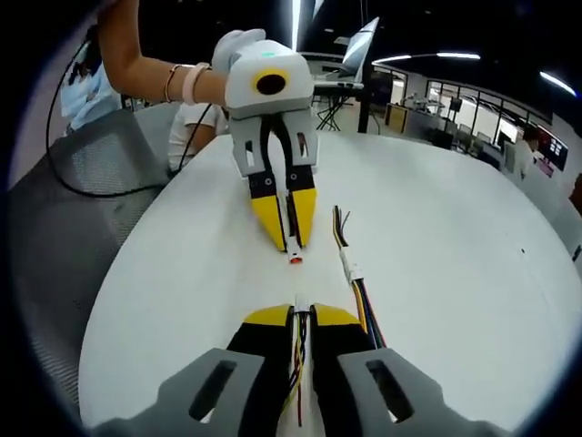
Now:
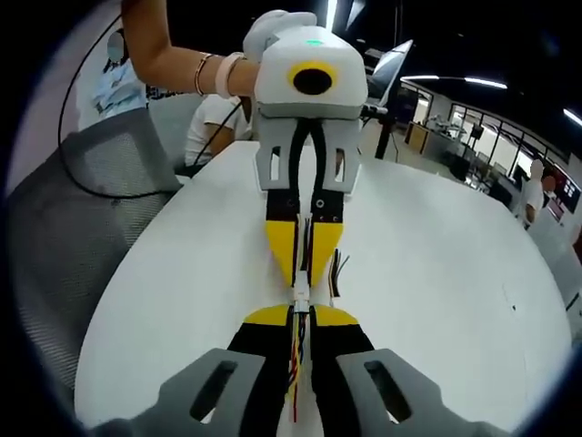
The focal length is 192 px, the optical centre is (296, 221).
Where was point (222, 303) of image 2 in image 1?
[222, 276]
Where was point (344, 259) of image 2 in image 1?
[345, 215]
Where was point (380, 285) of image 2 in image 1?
[384, 238]
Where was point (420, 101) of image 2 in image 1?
[395, 82]
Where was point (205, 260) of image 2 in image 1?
[200, 239]
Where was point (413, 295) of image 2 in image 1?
[419, 244]
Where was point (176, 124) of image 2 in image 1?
[157, 130]
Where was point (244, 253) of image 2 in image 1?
[239, 225]
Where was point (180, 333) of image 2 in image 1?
[180, 315]
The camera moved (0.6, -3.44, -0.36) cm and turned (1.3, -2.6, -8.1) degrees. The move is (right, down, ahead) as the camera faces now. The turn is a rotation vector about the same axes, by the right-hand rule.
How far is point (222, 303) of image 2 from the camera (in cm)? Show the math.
Match in image 1: (222, 276)
Lens distortion: too large to triangulate
Estimated depth ≈ 15.5 cm
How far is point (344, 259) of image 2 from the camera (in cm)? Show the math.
Match in image 1: (345, 215)
Lens distortion: small
With the camera's turn undone = (345, 215) rotated by (-1.3, 2.6, 8.1) degrees = (354, 227)
Parallax in y = 227 - 259 = -32 px
Pixels from centre = 227 - 221 = 6 px
Depth = (focal length · move down - pixels from centre · move ahead) / parallax = (192 · (-3.44) - 6 · (-0.36)) / (-32) = (-660.48 - (-2.16)) / (-32) = -658.32 / (-32) = 20.6 cm
